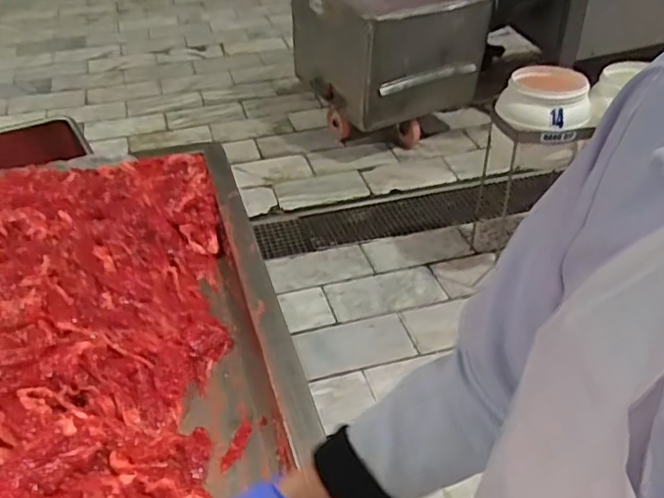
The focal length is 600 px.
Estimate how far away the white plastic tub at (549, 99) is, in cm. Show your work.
Edge pixels: (493, 108), (592, 108)
Real size ≈ 29.3 cm
Size in pixels = 592 - 493 = 99 px
Distance = focal length * real size / size in pixels = 600 * 29.3 / 99 = 177.6 cm
